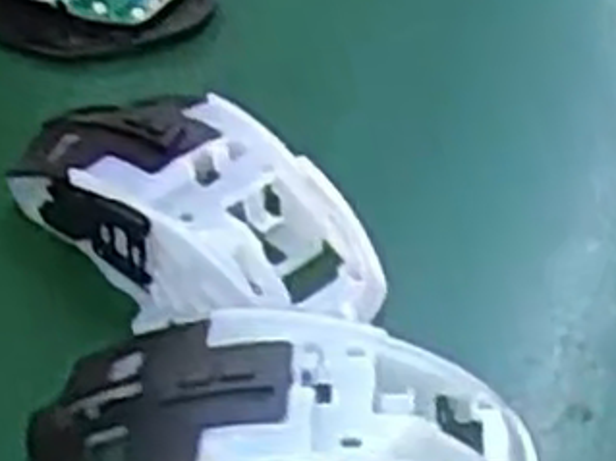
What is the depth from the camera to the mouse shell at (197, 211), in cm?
39.0
